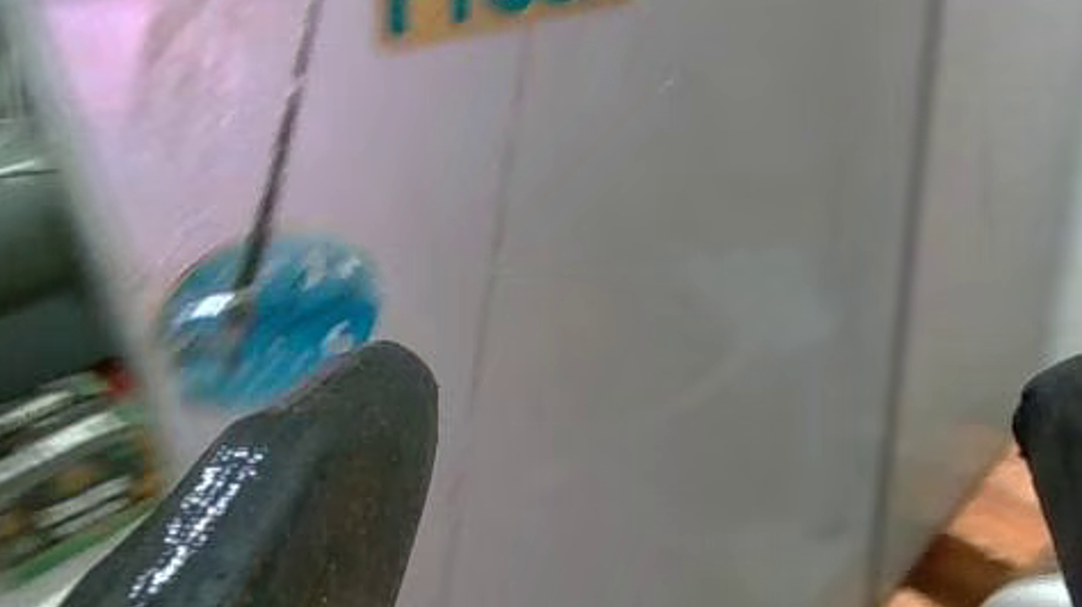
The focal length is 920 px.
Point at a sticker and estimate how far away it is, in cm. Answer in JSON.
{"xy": [240, 350], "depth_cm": 33.3}
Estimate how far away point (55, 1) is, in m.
0.267
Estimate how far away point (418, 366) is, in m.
0.100
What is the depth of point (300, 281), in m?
0.339
